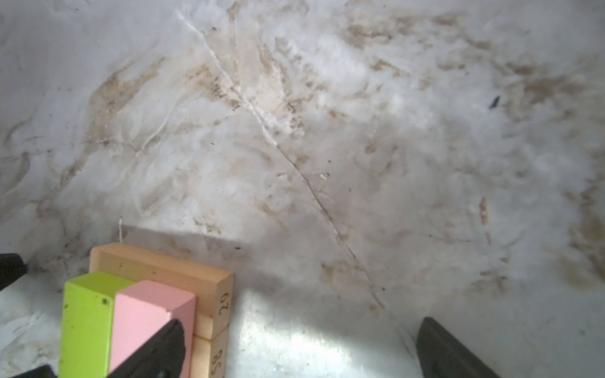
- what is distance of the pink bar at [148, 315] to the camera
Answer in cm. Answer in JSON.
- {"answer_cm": 9.6}
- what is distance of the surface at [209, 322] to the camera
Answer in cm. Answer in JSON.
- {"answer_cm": 10.6}
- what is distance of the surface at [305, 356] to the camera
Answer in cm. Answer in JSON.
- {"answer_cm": 10.9}
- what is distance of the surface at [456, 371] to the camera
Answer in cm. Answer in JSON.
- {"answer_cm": 7.1}
